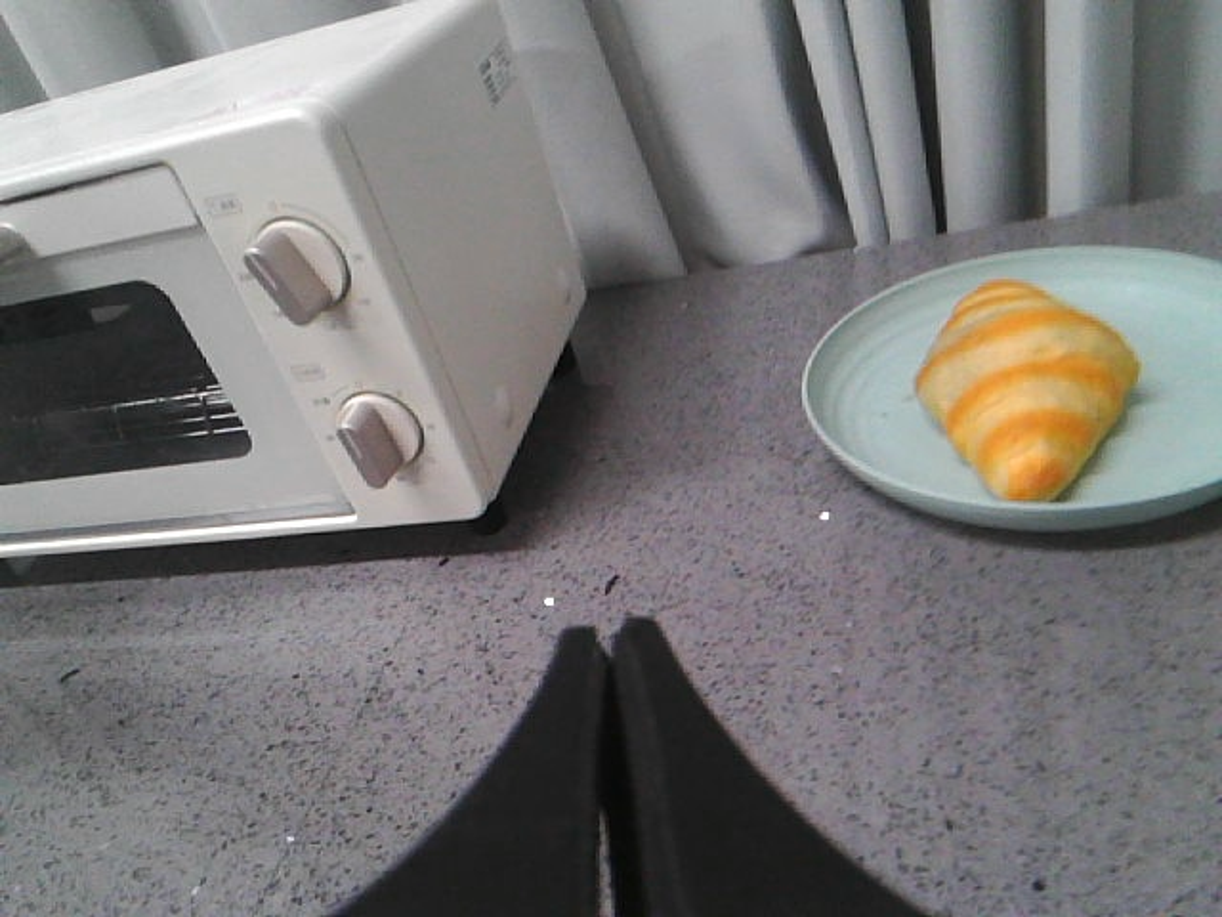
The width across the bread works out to 8.3 cm.
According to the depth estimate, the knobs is 34.4 cm from the camera.
